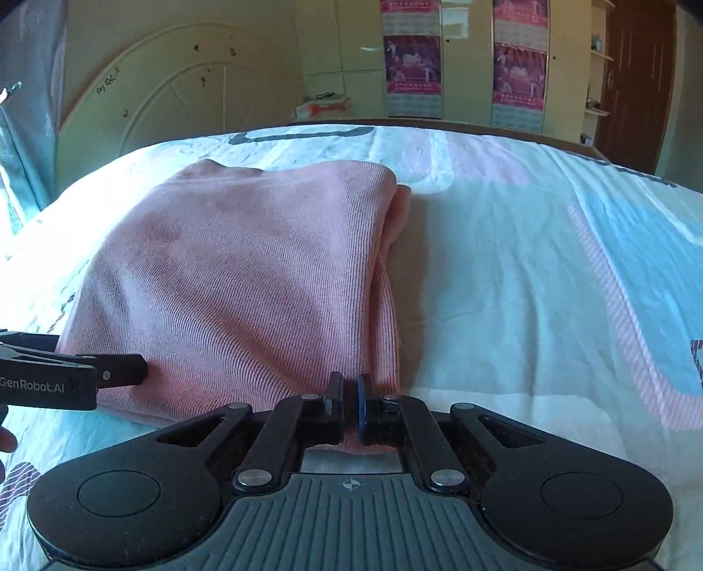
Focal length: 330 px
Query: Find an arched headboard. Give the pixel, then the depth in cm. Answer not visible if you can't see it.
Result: <184, 101>, 98 cm
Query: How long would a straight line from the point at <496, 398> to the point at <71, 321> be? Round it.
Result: Best guess: 27 cm.
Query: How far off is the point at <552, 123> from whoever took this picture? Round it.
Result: The depth is 179 cm.
